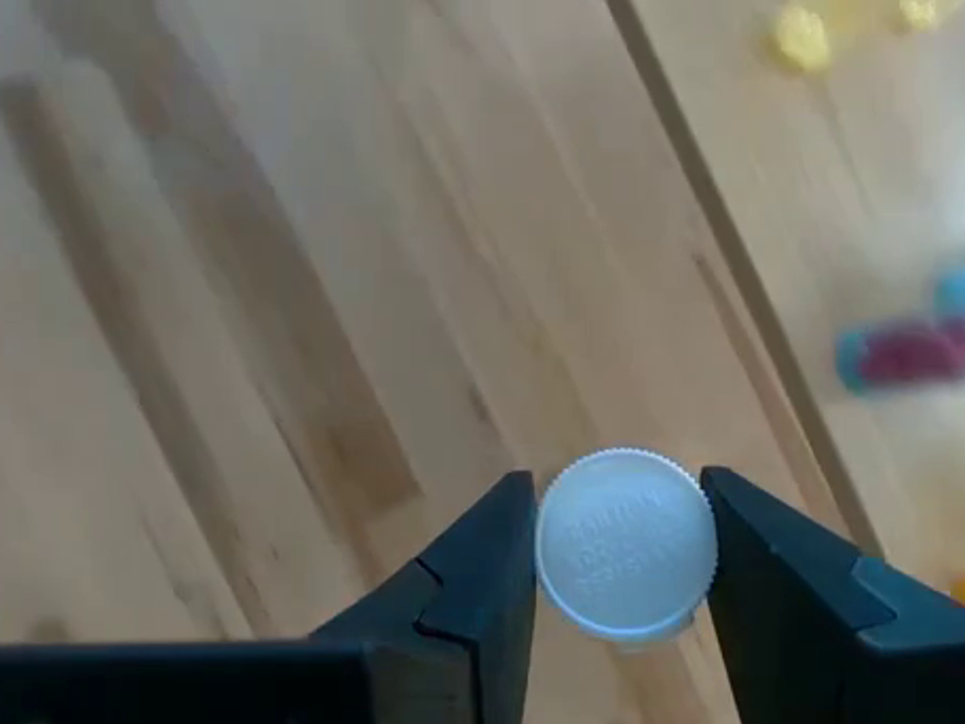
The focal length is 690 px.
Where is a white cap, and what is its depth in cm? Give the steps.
Pixel: (626, 541)
Endpoints: (626, 448), (626, 644)
Span in pixels = 644 - 448 = 196 px
Real span ≈ 2.7 cm
Distance = focal length · real span / span in pixels = 690 · 2.7 / 196 = 9.5 cm
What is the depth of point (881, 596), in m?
0.065
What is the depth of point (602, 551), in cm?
9.4
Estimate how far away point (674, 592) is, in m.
0.092
